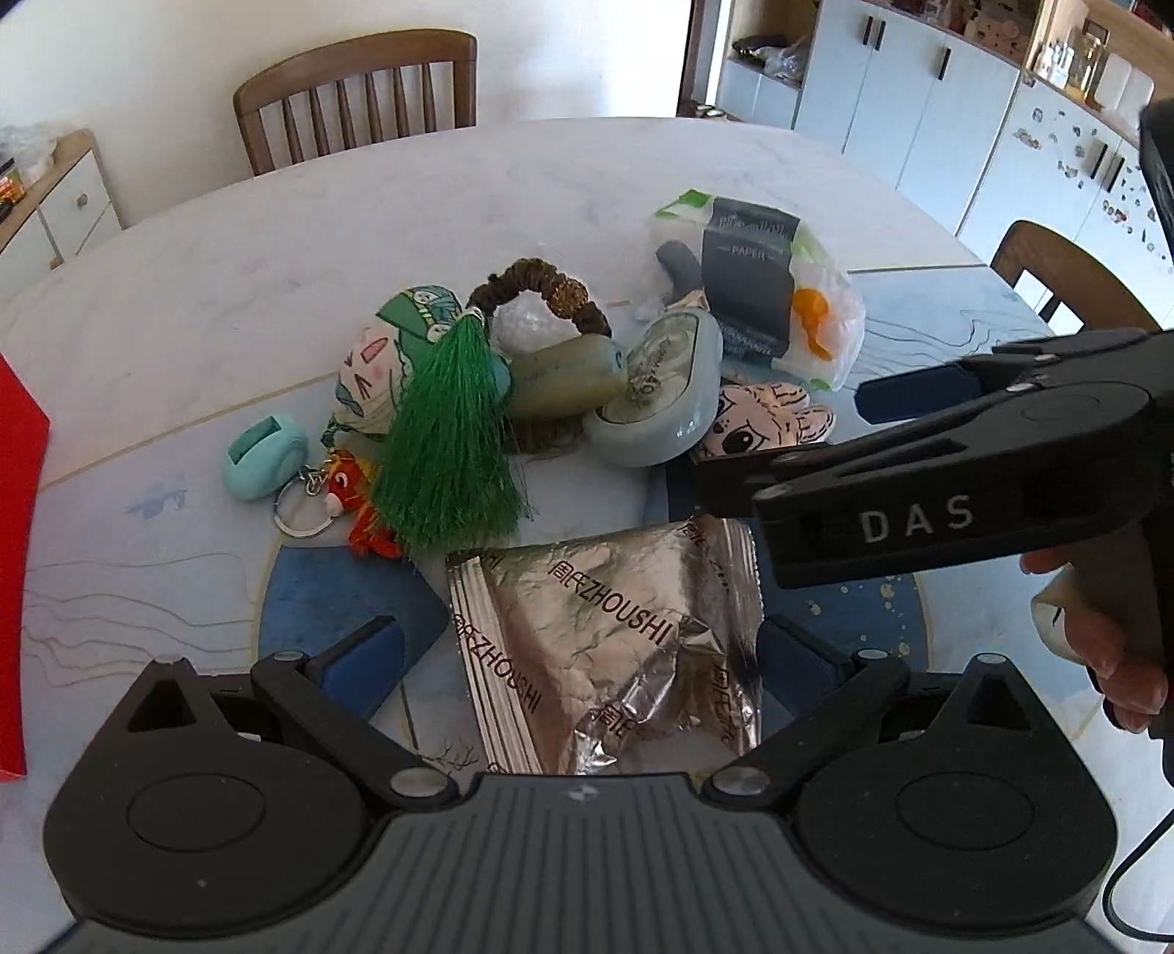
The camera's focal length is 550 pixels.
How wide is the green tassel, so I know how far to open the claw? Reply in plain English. The true width of the green tassel is 41mm.
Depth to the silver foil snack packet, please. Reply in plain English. The silver foil snack packet is at a depth of 132mm.
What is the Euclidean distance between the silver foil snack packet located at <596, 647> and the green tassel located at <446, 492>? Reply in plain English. As the crow flies, the silver foil snack packet located at <596, 647> to the green tassel located at <446, 492> is 71mm.
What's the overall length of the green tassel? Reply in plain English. The real-world length of the green tassel comes to approximately 61mm.
